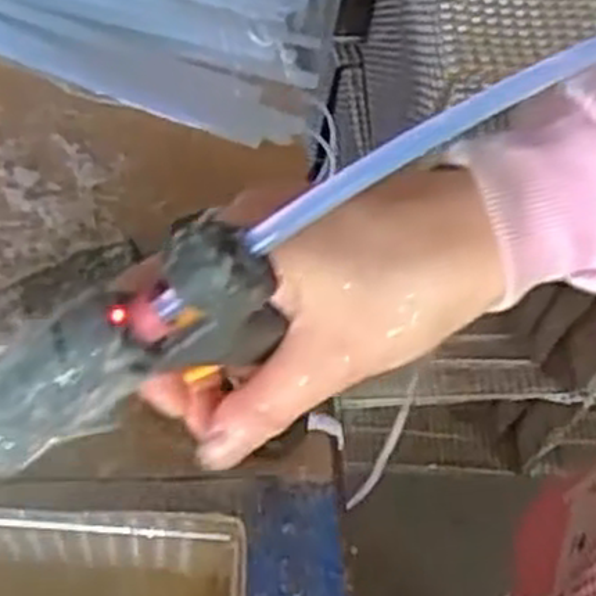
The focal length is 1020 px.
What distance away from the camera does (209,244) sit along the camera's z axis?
0.878 feet

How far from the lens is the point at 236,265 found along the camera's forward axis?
0.881 feet

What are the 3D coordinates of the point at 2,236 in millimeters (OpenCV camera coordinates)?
(-201, -42, 682)

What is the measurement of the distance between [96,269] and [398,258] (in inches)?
14.12

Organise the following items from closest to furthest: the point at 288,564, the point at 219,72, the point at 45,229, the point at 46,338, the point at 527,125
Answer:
the point at 46,338
the point at 527,125
the point at 288,564
the point at 45,229
the point at 219,72

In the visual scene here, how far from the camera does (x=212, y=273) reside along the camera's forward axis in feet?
0.878

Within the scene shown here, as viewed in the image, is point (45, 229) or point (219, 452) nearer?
point (219, 452)

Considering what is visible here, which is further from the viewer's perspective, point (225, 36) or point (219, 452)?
point (225, 36)

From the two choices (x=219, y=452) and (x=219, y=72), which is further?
(x=219, y=72)

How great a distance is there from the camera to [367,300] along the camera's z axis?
31.0 centimetres

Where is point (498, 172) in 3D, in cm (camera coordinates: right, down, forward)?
(6.0, -3.8, 31.2)

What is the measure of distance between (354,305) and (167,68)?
49.8 cm

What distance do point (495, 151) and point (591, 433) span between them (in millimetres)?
1194

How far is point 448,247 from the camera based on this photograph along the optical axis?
30.7cm

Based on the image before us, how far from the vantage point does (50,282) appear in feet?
2.013

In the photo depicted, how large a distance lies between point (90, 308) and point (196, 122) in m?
0.473

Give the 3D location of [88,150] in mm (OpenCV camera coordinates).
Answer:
(-149, -105, 717)

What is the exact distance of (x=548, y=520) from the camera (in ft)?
2.643

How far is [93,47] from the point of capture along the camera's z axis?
0.774 meters

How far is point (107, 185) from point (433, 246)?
0.438 m

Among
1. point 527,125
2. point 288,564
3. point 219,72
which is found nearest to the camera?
point 527,125

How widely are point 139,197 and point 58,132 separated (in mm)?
85

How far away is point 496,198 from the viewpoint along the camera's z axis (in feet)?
1.018
